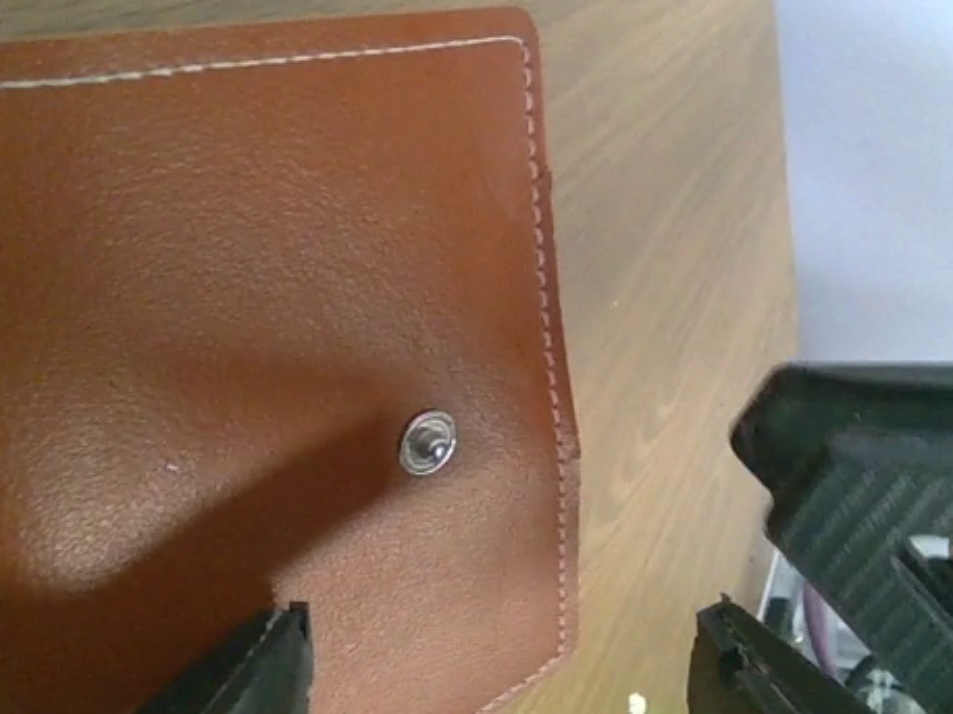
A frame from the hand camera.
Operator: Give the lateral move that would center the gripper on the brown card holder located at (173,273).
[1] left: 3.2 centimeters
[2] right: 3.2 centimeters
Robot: [1] left: 3.2 centimeters
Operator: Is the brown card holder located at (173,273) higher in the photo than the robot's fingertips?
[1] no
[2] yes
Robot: [2] yes
